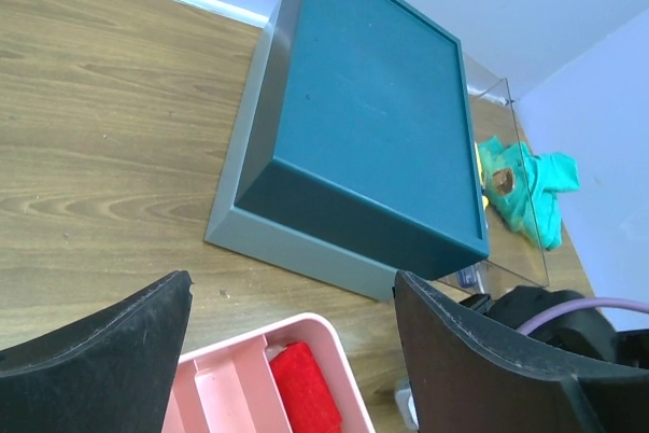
Q: Along the direction of approach, how far does the pink tray at pixel (226,431) lie ahead of the tips?
A: 0.017m
Q: From the wrist camera, does the pink tray at pixel (226,431) show up left or right of the gripper?
[a] right
[b] left
A: [b]
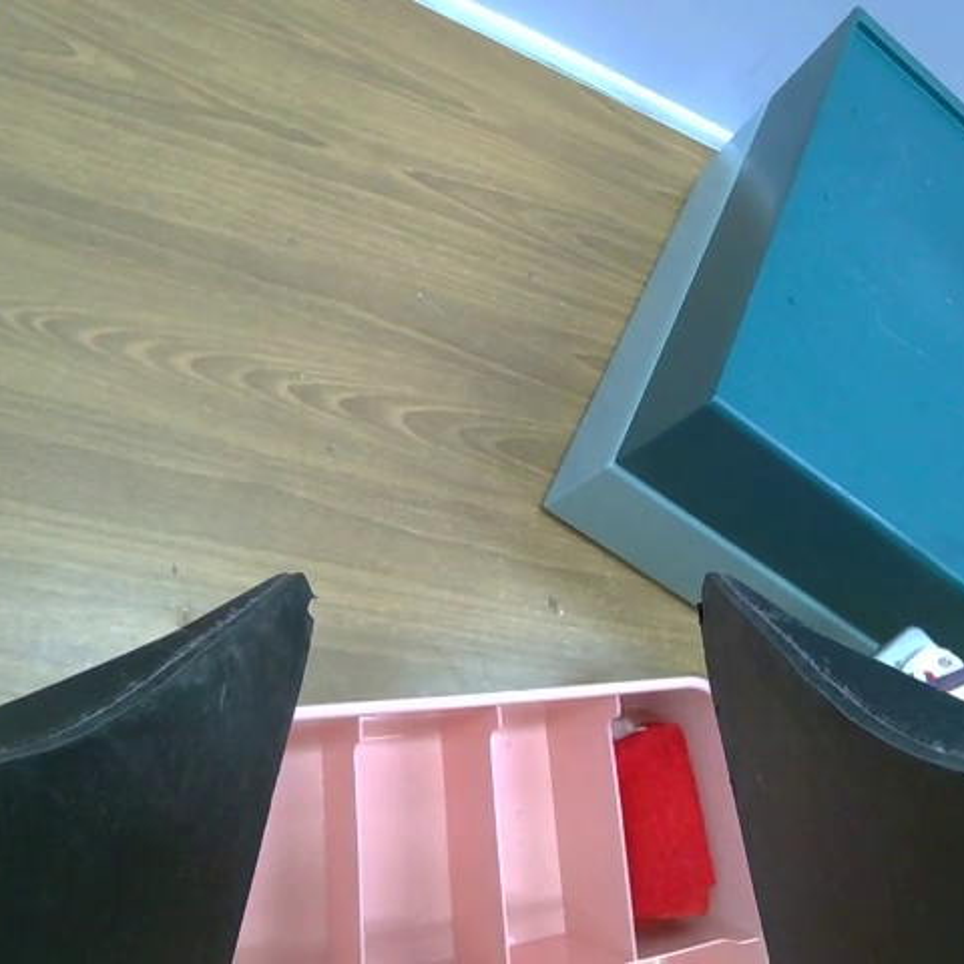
Q: Along the direction of approach, how far does the pink tray at pixel (444,832) lie ahead of the tips?
[a] 0.018m
[b] 0.008m
[c] 0.037m
A: [c]
Q: From the wrist camera, does the pink tray at pixel (444,832) show up left or right of the gripper?
[a] right
[b] left
A: [b]
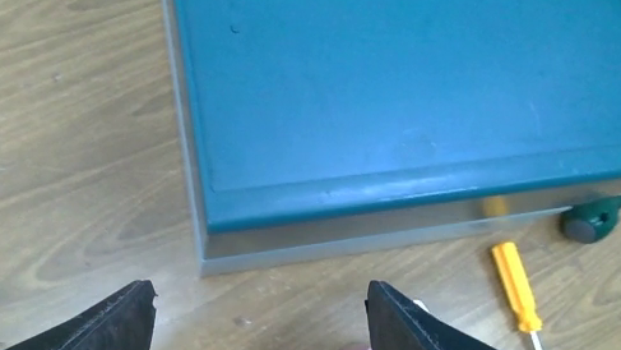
Q: Along the direction of approach, how far does the yellow screwdriver at pixel (506,254) lie ahead of the tips?
[a] 0.220m
[b] 0.139m
[c] 0.349m
[d] 0.555m
A: [b]
Q: From the wrist camera, does the yellow screwdriver at pixel (506,254) show up left or right of the gripper?
[a] right
[b] left
A: [a]
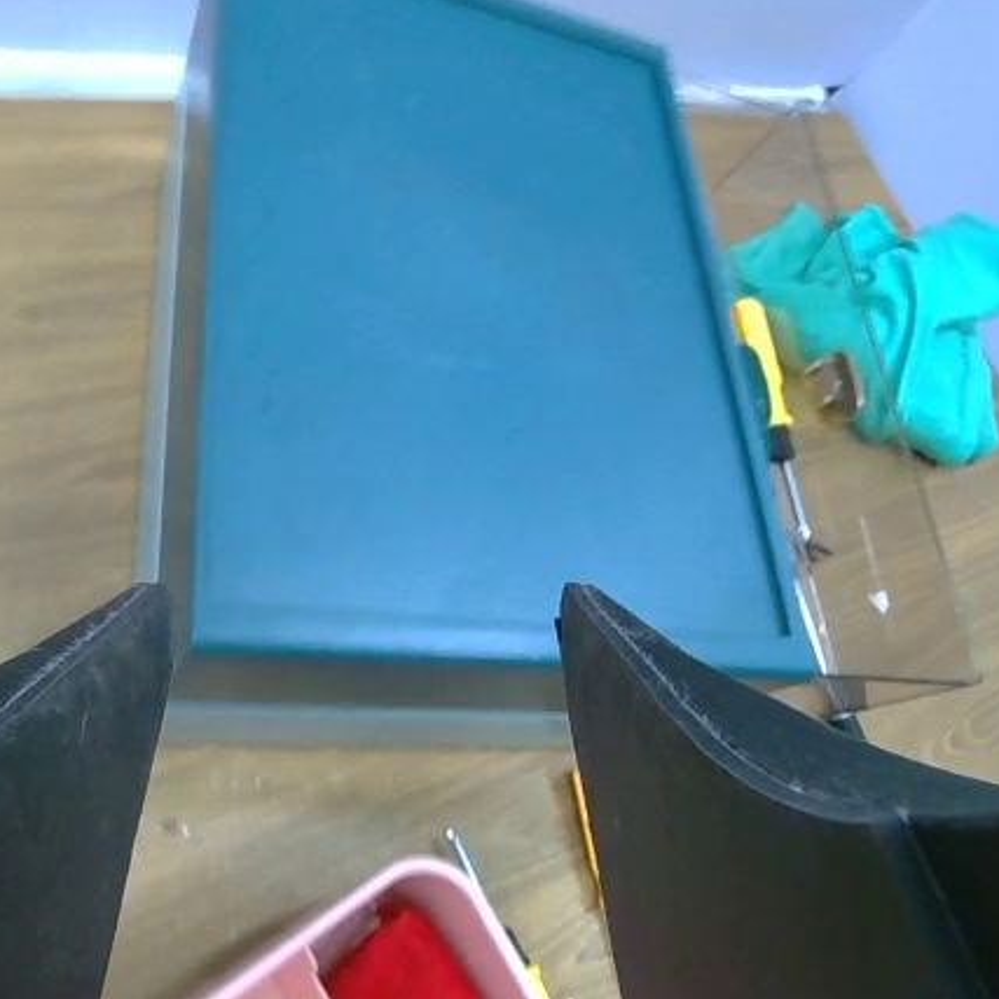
Q: Along the direction of approach, how far does the teal box at pixel (452,389) lie ahead of the tips?
[a] 0.305m
[b] 0.082m
[c] 0.588m
[d] 0.158m
A: [d]
Q: From the wrist camera, does the teal box at pixel (452,389) show up left or right of the gripper?
[a] left
[b] right
A: [b]
